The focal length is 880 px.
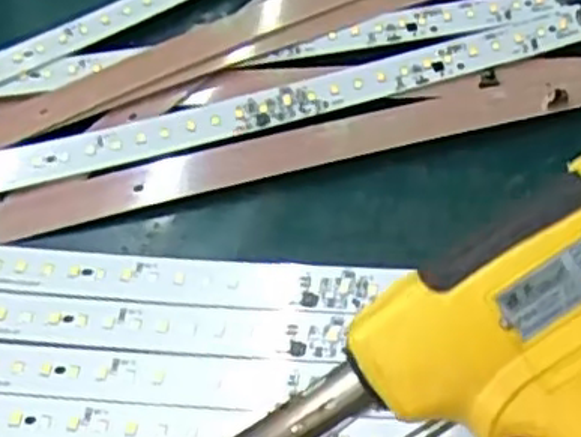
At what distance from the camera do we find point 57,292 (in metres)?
0.332

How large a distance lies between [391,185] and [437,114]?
0.118 ft

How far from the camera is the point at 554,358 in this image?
0.190 m

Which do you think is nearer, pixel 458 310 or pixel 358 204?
pixel 458 310

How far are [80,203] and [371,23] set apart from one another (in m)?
0.142

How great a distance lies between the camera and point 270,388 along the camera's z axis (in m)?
0.296

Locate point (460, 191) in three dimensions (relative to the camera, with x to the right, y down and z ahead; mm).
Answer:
(66, -10, 339)

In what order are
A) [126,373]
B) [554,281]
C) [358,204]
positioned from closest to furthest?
[554,281]
[126,373]
[358,204]

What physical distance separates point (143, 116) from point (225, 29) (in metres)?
0.053

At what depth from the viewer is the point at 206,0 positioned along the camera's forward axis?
1.322 ft

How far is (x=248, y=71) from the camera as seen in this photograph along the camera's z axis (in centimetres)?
37.4

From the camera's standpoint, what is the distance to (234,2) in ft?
1.334

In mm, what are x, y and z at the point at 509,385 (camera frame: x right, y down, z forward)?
(48, 36, 192)

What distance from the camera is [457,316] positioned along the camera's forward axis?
191 mm

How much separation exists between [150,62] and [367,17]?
9.4cm

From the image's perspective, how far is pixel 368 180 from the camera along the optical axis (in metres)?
0.343

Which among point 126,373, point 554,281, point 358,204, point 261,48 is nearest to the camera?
point 554,281

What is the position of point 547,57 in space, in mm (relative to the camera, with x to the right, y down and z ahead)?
(107, -67, 359)

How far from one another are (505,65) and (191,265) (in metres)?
0.152

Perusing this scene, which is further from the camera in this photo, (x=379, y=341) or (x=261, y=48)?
(x=261, y=48)

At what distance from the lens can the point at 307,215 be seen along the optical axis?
1.117ft

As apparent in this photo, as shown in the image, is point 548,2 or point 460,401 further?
point 548,2

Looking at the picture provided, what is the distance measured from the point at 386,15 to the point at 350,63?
0.095ft
